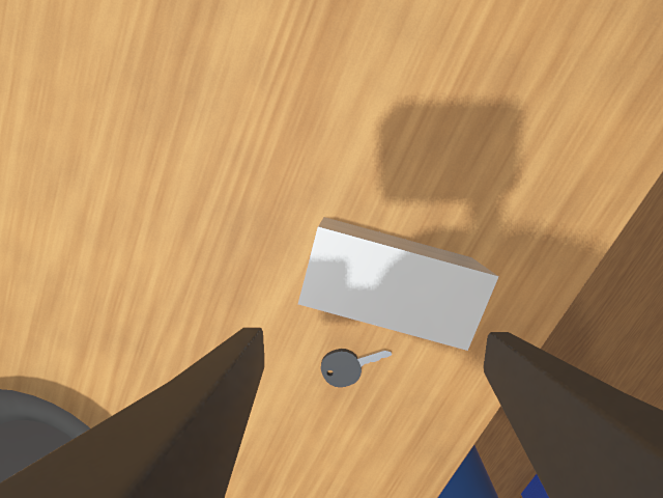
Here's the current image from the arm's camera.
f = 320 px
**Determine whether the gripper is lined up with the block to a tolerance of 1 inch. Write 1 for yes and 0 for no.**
1

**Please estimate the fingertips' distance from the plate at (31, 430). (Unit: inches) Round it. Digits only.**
10

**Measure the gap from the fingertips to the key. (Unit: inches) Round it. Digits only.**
4

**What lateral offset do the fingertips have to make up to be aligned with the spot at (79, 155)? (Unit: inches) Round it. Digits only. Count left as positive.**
6

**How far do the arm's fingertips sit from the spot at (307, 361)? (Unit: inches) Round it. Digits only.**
4

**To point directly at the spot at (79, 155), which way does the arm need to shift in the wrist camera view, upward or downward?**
up

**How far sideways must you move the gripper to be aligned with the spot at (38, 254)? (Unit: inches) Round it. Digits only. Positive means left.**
7

